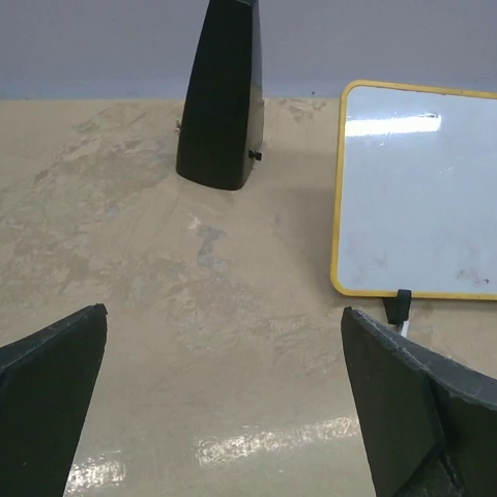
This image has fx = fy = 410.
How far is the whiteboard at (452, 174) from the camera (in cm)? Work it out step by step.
True span ≈ 20.9 cm
Opposite edges: (450, 297), (455, 90)
Span in pixels = sqrt((455 - 450)^2 + (297 - 90)^2) = 207 px
Depth = focal length * true span / span in pixels = 410 * 20.9 / 207 = 41.4 cm
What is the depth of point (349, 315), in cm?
13.9
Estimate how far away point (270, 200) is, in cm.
48.7
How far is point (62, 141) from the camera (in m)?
0.497
